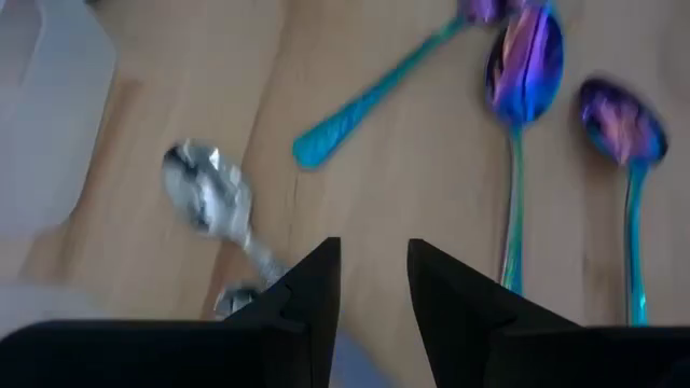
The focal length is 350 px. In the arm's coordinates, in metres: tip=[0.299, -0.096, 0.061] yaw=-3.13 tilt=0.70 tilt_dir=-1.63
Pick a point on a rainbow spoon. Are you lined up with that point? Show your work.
Rainbow spoon: at (317, 143)
Spot straight below the gripper: (359, 283)
Error right in the image ≈ -0.023 m
Error up in the image ≈ 0.073 m
Image right, in the arm's axes = (cos(yaw), sin(yaw)) = (cos(-3.13), sin(-3.13)) = (-1.000, -0.012)
Image up, in the arm's axes = (-sin(yaw), cos(yaw)) = (0.012, -1.000)
Move = error right × image right + error up × image up = -0.023 × (-1.000, -0.012) + 0.073 × (0.012, -1.000) = (0.024, -0.073) m
Target = tip + move = (0.299, -0.096) + (0.024, -0.073) = (0.323, -0.169) m
Length of the move = √(0.024² + (-0.073)²) = 0.077 m
Lined up (within 0.02 m)? 0.077 ≥ 0.02, so no
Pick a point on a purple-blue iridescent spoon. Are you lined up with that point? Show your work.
Purple-blue iridescent spoon: at (623, 128)
Spot straight below the gripper: (359, 283)
Error right in the image ≈ 0.142 m
Error up in the image ≈ 0.079 m
Image right, in the arm's axes = (cos(yaw), sin(yaw)) = (cos(-3.13), sin(-3.13)) = (-1.000, -0.012)
Image up, in the arm's axes = (-sin(yaw), cos(yaw)) = (0.012, -1.000)
Move = error right × image right + error up × image up = 0.142 × (-1.000, -0.012) + 0.079 × (0.012, -1.000) = (-0.141, -0.081) m
Target = tip + move = (0.299, -0.096) + (-0.141, -0.081) = (0.158, -0.177) m
Length of the move = √((-0.141)² + (-0.081)²) = 0.163 m
Lined up (within 0.02 m)? 0.163 ≥ 0.02, so no
